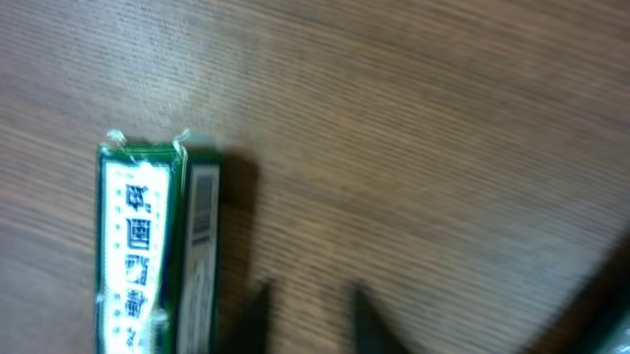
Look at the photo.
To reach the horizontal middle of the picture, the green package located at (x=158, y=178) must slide right.
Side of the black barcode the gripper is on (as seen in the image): right
